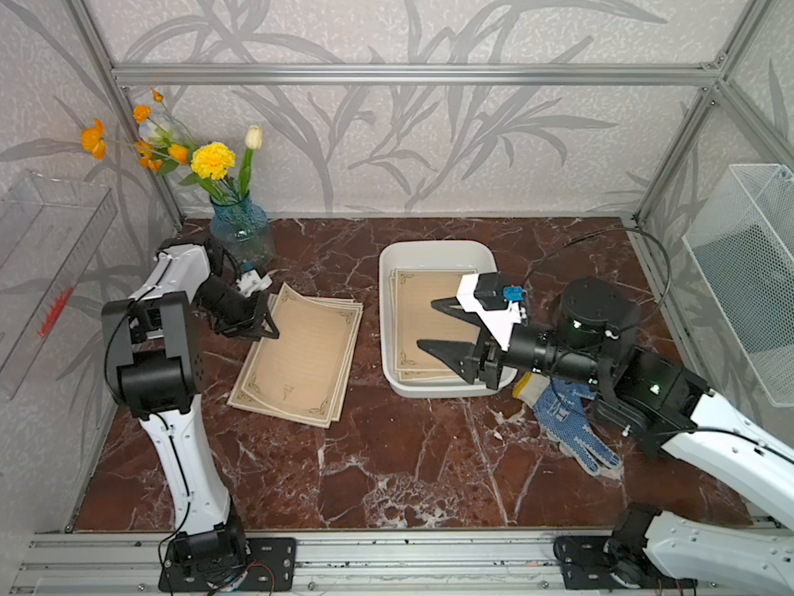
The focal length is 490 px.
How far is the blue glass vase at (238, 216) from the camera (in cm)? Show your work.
Actual size ≈ 11.3 cm
Endpoints: (211, 216), (266, 216)
Size in the image = 266 − 211 = 55 px
Distance from the camera = focal length × actual size ÷ size in the image = 490 × 11.3 ÷ 55 = 100.7 cm
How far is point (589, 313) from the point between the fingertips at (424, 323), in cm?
20.3
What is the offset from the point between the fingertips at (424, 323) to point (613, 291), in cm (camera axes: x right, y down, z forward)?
17.8, -4.8, -12.0
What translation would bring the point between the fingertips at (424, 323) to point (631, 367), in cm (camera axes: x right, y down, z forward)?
21.0, 3.4, -9.0
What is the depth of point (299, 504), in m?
0.811
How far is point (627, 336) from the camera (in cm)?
44.8
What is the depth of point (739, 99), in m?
0.922
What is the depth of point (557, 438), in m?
0.870
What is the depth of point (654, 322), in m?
1.034
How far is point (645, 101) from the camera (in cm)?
103.6
